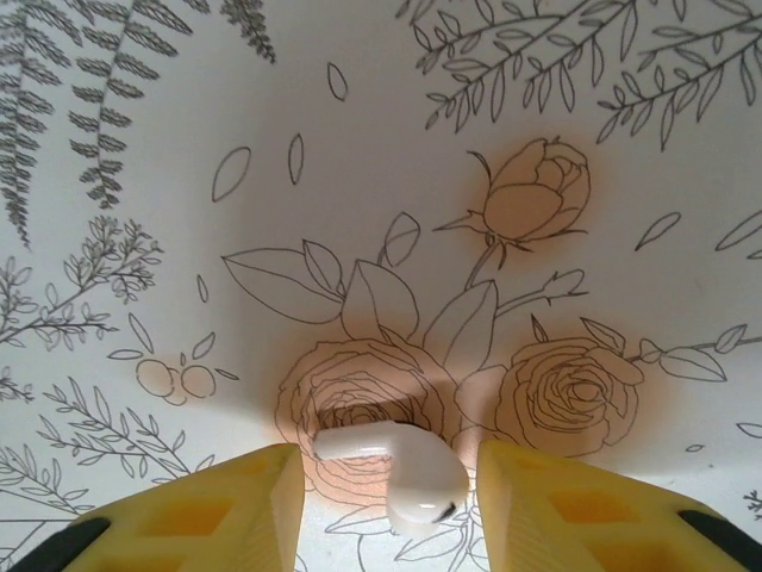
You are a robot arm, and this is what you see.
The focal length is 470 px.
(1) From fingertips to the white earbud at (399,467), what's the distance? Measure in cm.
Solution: 0.6
